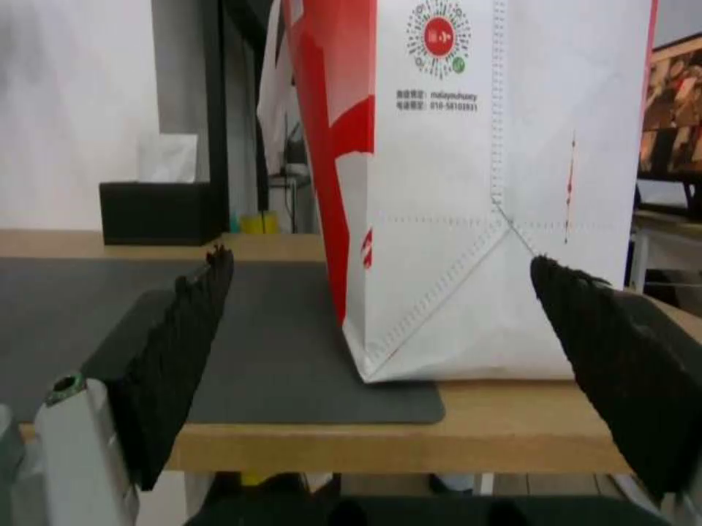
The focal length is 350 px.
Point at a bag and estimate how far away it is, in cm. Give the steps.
Location: (453, 182)
Edge pixels: (316, 191), (635, 191)
Size in pixels = 635 − 316 = 319 px
Actual size ≈ 24.7 cm
Distance = focal length × actual size / size in pixels = 350 × 24.7 / 319 = 27.1 cm
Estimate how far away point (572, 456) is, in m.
0.240
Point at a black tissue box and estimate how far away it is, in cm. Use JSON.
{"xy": [158, 212], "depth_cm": 70.4}
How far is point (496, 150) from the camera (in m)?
0.251
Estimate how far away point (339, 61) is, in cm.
26.6
